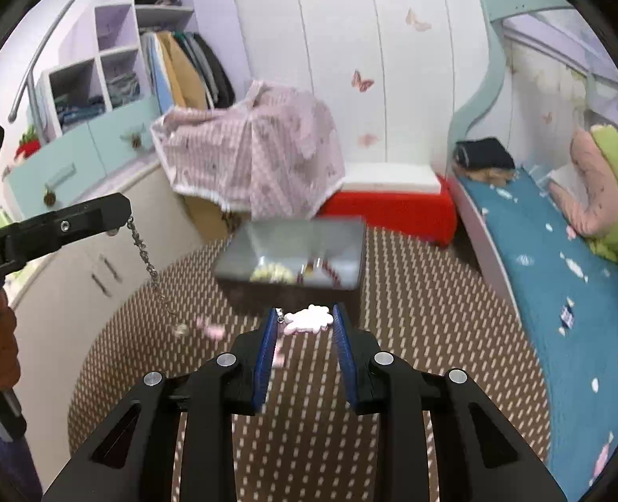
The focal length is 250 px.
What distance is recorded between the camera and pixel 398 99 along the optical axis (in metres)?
1.112

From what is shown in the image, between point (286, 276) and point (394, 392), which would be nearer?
point (394, 392)

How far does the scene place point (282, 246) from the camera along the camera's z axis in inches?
12.17

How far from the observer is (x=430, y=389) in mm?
65

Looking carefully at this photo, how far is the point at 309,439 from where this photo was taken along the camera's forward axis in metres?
0.156

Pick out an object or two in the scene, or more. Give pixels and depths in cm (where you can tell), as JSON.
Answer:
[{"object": "mat", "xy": [406, 293], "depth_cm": 25.7}, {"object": "pale pink cloud-shaped charm", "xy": [309, 319], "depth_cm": 12.4}, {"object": "chain", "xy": [148, 265]}]

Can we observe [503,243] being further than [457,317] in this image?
Yes

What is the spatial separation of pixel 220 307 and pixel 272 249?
10.0cm

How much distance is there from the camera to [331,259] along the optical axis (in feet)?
0.996

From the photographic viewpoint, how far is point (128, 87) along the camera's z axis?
0.675 m

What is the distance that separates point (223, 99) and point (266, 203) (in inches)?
32.14

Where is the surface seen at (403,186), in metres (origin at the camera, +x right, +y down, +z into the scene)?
(0.471, -0.321, 1.137)

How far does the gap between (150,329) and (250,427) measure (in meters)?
0.191

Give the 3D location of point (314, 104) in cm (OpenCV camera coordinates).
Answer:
(3.0, -71.0, 104.3)

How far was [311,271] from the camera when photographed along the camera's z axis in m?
0.299

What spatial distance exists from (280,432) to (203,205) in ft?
3.143

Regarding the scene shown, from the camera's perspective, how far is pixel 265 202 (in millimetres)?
778

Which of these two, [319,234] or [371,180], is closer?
[319,234]
